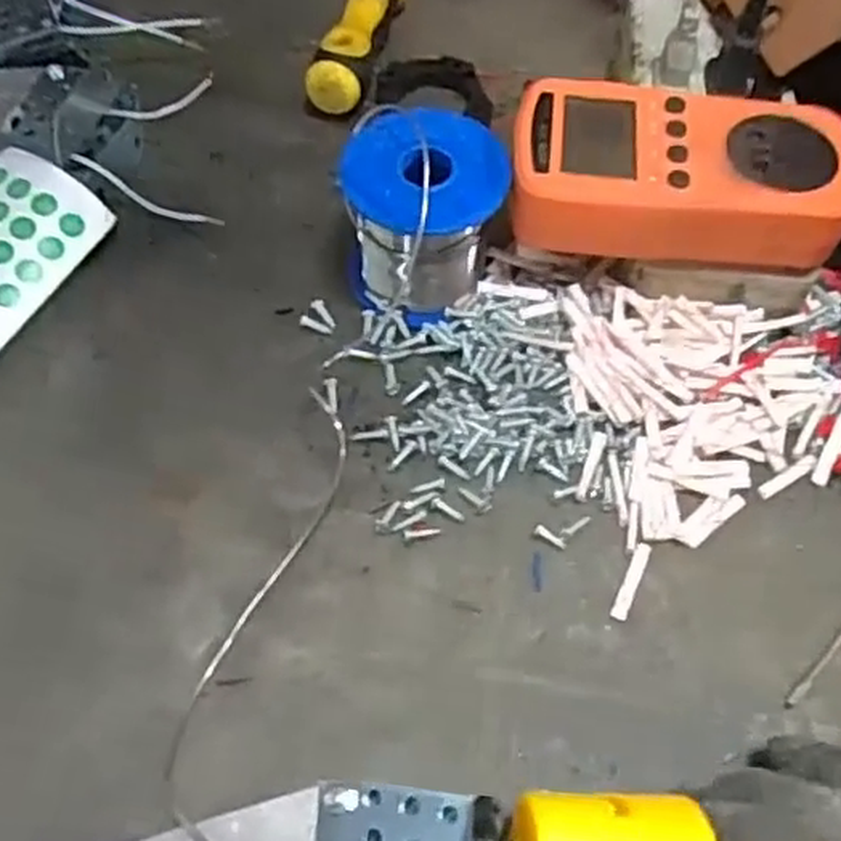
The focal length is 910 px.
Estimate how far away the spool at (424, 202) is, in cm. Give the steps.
Opposite edges: (422, 105), (422, 323)
True size ≈ 8.6 cm
Apparent size = 323 - 105 = 218 px
Depth = focal length · true size / apparent size = 910 · 8.6 / 218 = 35.9 cm
